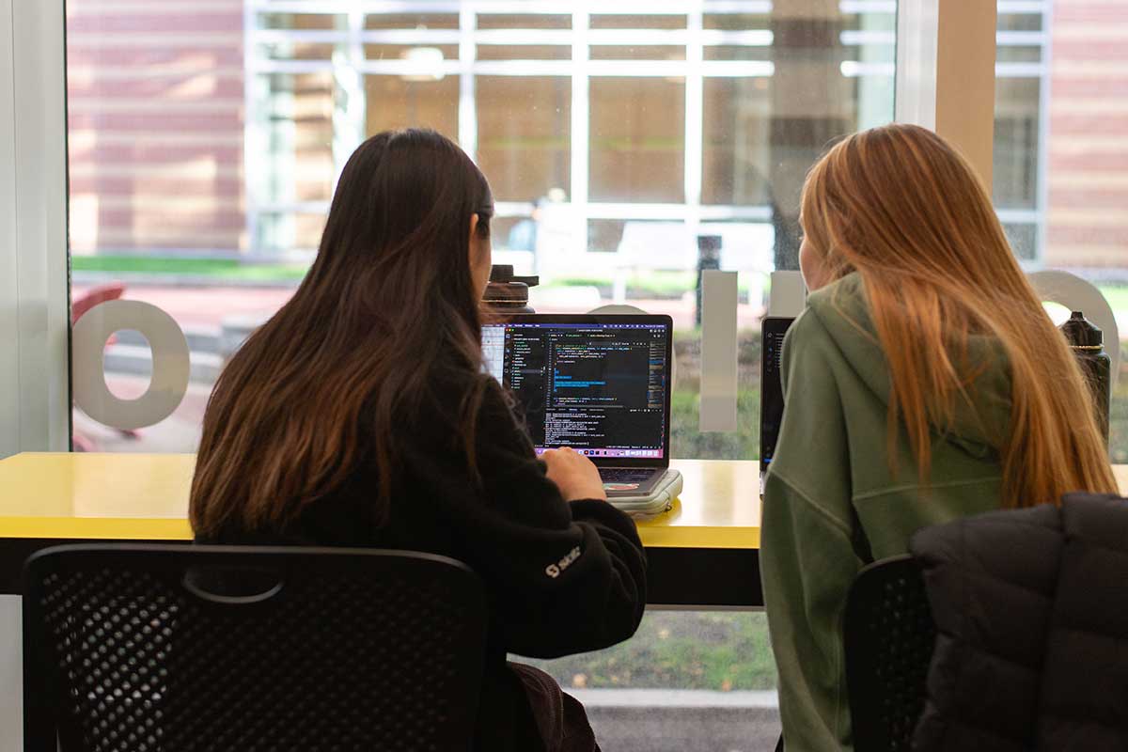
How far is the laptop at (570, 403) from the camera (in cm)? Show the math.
Endpoints: (636, 315), (636, 519)
True size: about 29.0 cm
Size in the image = 519 - 315 = 204 px
Focal length: about 2550 px
Distance from the camera = focal length * true size / size in the image = 2550 * 29.0 / 204 = 362.5 cm
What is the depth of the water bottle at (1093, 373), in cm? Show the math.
Endpoints: (1062, 324), (1108, 444)
True size: about 18.1 cm
Size in the image = sqrt((1108 - 1062)^2 + (444 - 324)^2) = 129 px
Distance from the camera = focal length * true size / size in the image = 2550 * 18.1 / 129 = 357.8 cm
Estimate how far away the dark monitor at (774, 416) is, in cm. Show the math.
Endpoints: (783, 316), (760, 496)
True size: about 25.5 cm
Size in the image = sqrt((783 - 760)^2 + (496 - 316)^2) = 181 px
Distance from the camera = focal length * true size / size in the image = 2550 * 25.5 / 181 = 359.3 cm
